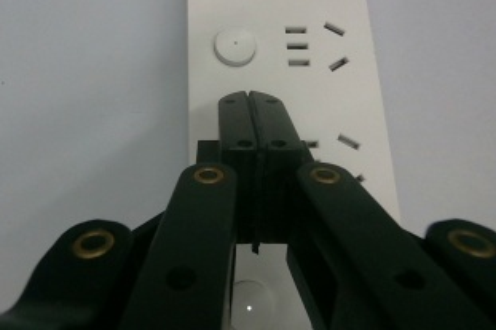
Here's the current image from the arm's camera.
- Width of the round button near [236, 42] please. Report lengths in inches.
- 0.6 inches.
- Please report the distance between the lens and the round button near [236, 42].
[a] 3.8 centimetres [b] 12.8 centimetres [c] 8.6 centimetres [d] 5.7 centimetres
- [b]
